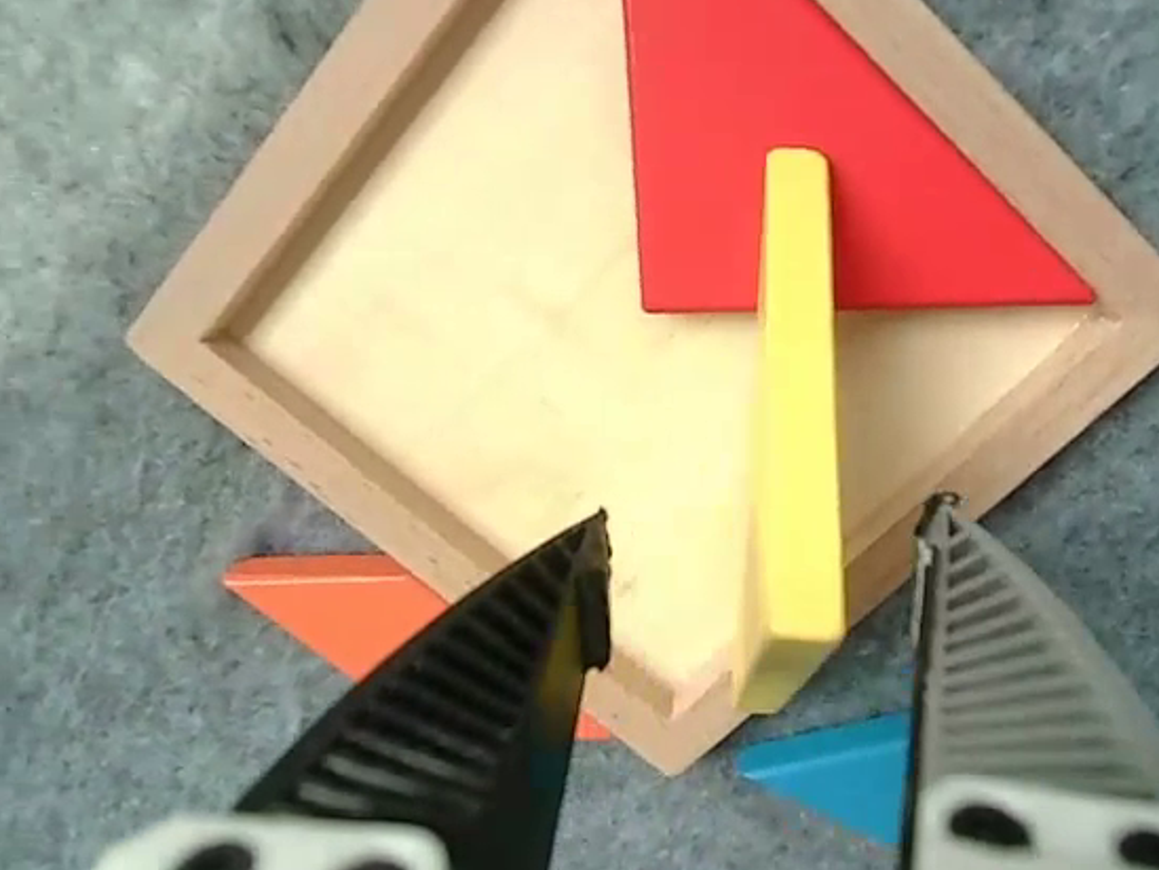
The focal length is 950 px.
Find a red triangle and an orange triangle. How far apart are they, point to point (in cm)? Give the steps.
Red triangle: at (742, 70), depth ≈ 13.2 cm
Orange triangle: at (353, 609), depth ≈ 16.5 cm
Offset across the image ≈ 10.4 cm
Depth offset = 16.5 - 13.2 = 3.3 cm
Straight-line distance = √(offset across the image² + depth offset²) = √(10.4² + 3.3²) = 10.9 cm
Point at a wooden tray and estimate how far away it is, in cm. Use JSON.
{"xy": [404, 309], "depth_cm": 15.5}
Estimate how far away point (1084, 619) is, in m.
0.17
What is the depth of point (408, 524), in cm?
15.9
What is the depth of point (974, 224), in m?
0.14
